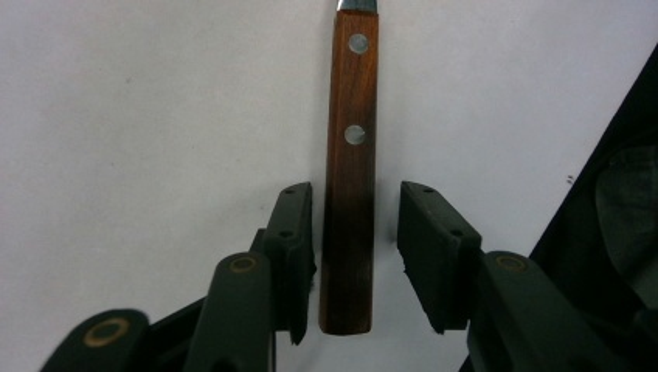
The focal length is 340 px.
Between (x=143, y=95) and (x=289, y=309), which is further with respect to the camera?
(x=143, y=95)

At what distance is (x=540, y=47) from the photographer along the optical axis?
4.52 inches

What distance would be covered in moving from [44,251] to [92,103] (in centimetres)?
4.8

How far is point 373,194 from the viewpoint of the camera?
0.096 meters

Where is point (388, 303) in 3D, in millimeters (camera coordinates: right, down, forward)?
(20, 40, 114)

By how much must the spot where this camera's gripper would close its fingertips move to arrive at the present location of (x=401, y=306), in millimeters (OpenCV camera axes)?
(15, 33, 1)

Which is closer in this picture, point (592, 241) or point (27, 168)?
point (27, 168)

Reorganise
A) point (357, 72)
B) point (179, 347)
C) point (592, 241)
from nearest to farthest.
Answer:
point (179, 347) < point (357, 72) < point (592, 241)

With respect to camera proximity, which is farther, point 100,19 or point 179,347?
point 100,19

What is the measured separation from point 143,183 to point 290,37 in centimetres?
6.5

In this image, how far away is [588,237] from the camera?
19.2 centimetres

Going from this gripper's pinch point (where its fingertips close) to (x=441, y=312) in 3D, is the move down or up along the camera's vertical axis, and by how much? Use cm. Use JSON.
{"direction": "down", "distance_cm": 2.0}

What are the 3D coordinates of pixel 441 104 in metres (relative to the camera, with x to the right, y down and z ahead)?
(0.038, -0.027, 0.112)

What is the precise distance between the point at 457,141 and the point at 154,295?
11.1cm

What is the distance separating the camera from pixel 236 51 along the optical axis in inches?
4.15

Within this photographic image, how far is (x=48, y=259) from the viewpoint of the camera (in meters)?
0.103

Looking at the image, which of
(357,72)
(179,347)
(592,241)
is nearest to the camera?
(179,347)

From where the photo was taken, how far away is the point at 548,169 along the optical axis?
11.7 centimetres

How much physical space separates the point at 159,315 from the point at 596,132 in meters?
0.161

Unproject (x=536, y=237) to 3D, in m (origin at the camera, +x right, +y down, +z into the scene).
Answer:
(0.073, 0.018, 0.118)

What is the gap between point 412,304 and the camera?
115mm

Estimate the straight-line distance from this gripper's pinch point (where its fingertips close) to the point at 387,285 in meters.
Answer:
0.028

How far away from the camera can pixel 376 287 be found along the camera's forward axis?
0.113m

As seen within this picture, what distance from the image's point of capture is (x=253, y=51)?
106 mm

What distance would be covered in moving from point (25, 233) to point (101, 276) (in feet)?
0.084

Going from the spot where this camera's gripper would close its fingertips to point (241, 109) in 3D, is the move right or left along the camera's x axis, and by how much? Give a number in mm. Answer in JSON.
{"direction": "left", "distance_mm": 37}
